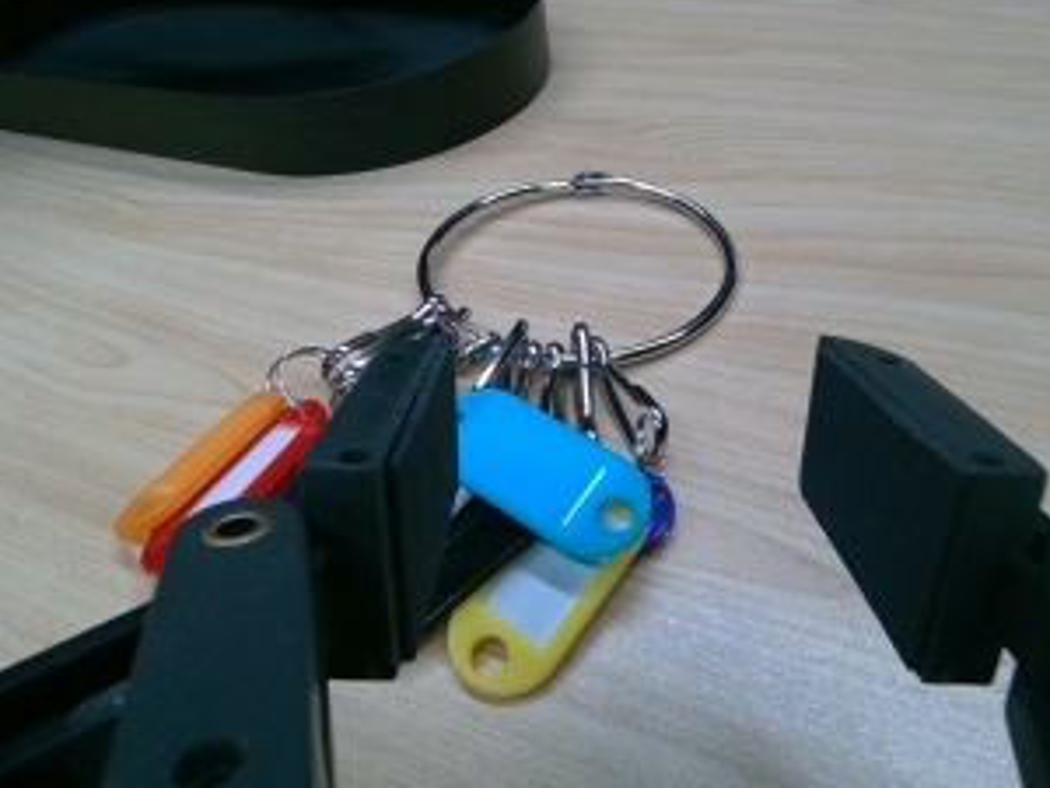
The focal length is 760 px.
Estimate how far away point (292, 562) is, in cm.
6.4
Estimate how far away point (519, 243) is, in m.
0.230
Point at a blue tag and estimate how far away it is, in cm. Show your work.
Pixel: (537, 467)
Edge pixels: (518, 521), (574, 432)
Size in the image = sqrt((574 - 518)**2 + (521 - 432)**2) = 105 px
Physical size ~ 2.0 cm
Depth = focal length * physical size / size in the image = 760 * 2.0 / 105 = 14.5 cm
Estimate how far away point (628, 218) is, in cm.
23.4
